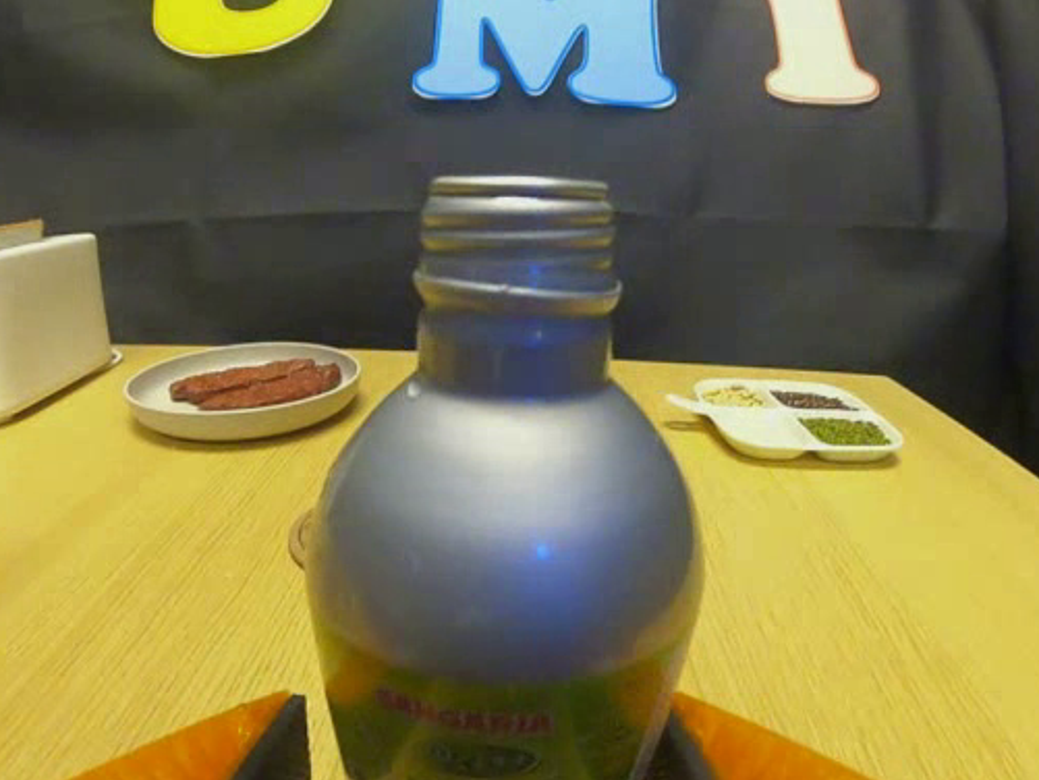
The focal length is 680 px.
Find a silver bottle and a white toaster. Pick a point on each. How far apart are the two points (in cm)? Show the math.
Silver bottle: pixel (502, 559), depth ≈ 8.2 cm
White toaster: pixel (5, 324), depth ≈ 50.2 cm
Offset in the image plane ≈ 46.8 cm
Depth offset = 50.2 - 8.2 = 42.0 cm
Total distance = √(offset in the image plane² + depth offset²) = √(46.8² + 42.0²) = 62.9 cm
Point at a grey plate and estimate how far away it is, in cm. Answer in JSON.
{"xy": [181, 418], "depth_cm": 44.3}
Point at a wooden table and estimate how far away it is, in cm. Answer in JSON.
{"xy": [969, 619], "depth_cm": 24.3}
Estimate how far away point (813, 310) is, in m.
0.73
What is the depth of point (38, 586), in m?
0.28
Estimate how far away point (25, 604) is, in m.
0.26
